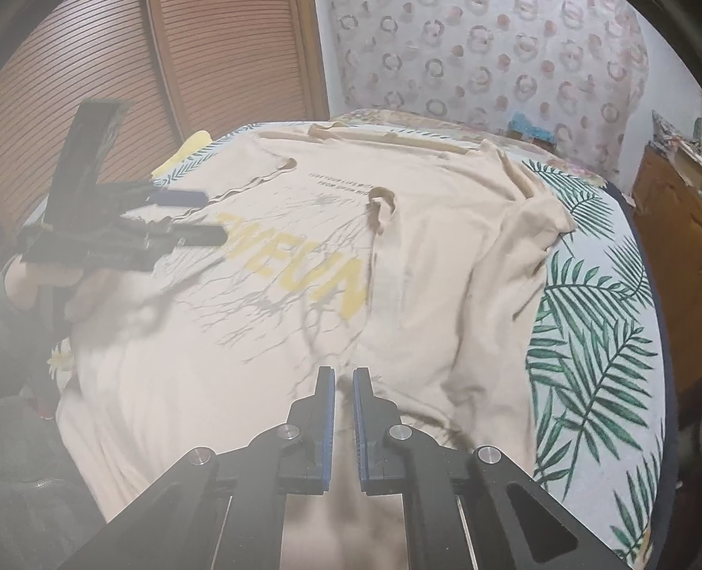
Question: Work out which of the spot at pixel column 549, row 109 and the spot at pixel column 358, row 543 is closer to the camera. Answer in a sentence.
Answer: Of the spot at pixel column 549, row 109 and the spot at pixel column 358, row 543, the lower depth value goes to the spot at pixel column 358, row 543.

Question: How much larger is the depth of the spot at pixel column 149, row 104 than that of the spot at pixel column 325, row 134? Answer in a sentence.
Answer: The distance from the camera to the spot at pixel column 149, row 104 exceeds that to the spot at pixel column 325, row 134 by 26.5 centimeters.

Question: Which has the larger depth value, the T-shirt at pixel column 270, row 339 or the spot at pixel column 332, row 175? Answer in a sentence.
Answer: When the T-shirt at pixel column 270, row 339 and the spot at pixel column 332, row 175 are compared by camera distance, the farther is the spot at pixel column 332, row 175.

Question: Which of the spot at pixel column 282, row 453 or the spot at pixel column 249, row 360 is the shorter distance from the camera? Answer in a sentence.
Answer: Comparing the spot at pixel column 282, row 453 and the spot at pixel column 249, row 360, the smaller distance from the camera belongs to the spot at pixel column 282, row 453.

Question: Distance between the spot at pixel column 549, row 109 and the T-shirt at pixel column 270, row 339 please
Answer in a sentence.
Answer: As the crow flies, the spot at pixel column 549, row 109 to the T-shirt at pixel column 270, row 339 is 210.7 centimeters.

